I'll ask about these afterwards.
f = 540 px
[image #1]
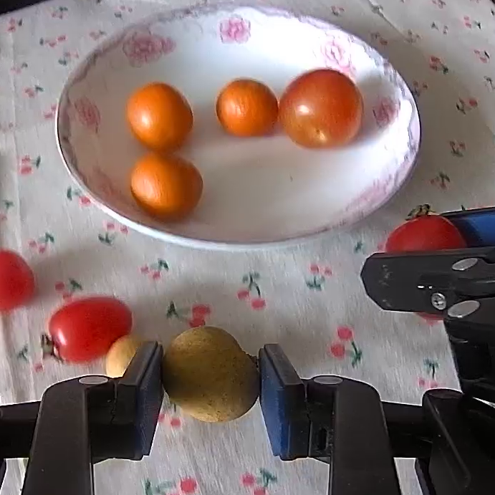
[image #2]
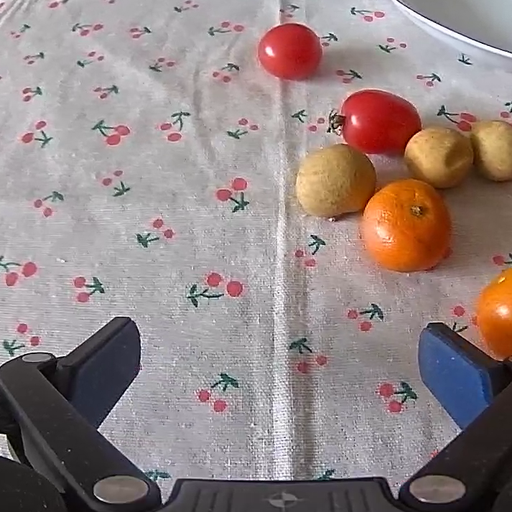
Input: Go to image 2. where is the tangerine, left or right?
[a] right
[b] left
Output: a
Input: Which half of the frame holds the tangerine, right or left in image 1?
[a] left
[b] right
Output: a
